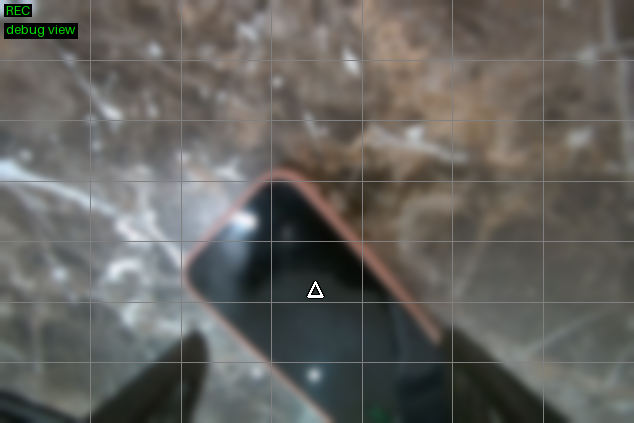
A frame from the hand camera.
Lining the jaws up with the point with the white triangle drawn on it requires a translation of 0.3 centimetres to the left and 0.5 centimetres up.
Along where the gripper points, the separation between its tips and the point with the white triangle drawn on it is 2.1 centimetres.
